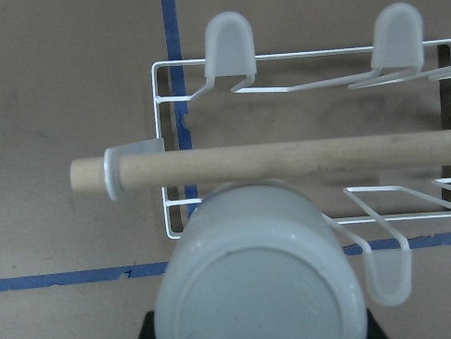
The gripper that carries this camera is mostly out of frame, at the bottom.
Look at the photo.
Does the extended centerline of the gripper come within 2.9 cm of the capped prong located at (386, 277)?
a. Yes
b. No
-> b
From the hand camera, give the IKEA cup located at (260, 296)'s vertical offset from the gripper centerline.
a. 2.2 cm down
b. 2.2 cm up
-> b
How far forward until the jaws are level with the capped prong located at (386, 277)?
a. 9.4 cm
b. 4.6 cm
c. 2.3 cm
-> c
